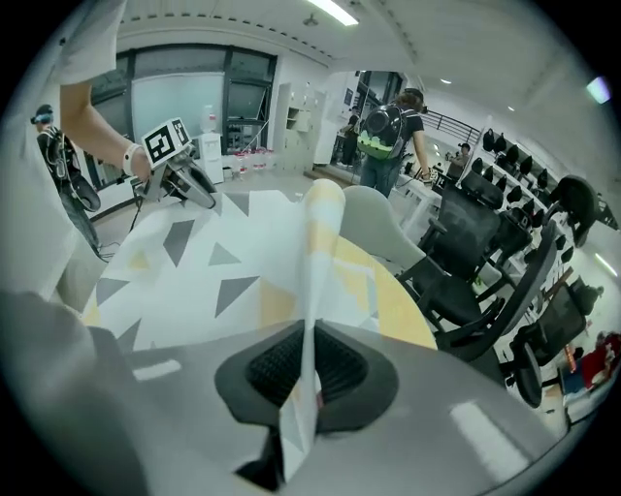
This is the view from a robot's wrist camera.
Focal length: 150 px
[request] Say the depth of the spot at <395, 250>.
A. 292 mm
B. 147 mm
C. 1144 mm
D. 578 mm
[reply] D
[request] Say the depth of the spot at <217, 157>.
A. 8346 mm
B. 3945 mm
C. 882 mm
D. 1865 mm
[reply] D
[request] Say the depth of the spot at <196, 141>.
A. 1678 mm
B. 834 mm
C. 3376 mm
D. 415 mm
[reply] A
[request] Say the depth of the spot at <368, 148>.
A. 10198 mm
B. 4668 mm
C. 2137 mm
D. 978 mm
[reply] D
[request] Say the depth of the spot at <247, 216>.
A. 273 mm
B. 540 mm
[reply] A
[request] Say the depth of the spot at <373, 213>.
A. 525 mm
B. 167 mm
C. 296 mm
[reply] A
